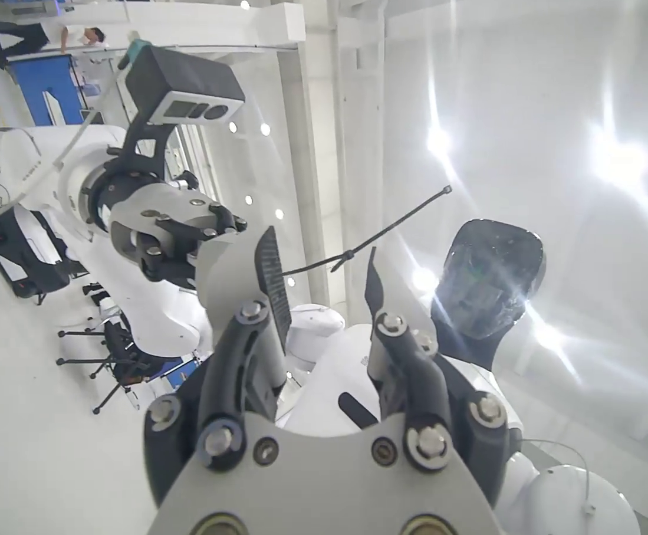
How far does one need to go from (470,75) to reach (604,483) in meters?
4.24

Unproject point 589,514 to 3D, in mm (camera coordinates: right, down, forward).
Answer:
(274, 257, 261)

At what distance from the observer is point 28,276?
1817 mm

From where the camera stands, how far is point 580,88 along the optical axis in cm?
252.2

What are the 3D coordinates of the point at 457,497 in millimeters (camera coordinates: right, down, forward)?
(24, 42, 51)

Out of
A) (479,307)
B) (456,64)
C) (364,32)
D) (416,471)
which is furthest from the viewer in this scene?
(364,32)

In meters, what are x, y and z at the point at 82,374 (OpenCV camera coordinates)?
(-2.042, 0.910, 2.339)

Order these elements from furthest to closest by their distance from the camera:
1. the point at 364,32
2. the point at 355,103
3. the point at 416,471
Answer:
the point at 355,103, the point at 364,32, the point at 416,471

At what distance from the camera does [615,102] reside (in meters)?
2.35

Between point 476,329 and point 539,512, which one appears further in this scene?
point 476,329

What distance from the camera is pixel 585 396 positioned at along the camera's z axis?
11.474 ft

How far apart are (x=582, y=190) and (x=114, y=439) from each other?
16.884 ft

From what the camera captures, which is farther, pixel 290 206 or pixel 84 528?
pixel 290 206

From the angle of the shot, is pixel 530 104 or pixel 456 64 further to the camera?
pixel 456 64

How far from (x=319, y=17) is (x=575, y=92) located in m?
3.46

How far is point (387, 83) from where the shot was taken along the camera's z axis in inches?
162.31

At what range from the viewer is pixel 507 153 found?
10.747 ft

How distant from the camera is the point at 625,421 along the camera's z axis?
313.4 cm

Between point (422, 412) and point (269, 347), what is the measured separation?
0.156 ft

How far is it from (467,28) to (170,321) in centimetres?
439.7

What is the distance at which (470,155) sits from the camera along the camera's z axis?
11.893ft

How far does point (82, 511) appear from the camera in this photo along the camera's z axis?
1501mm

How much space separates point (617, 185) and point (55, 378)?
16.908 ft
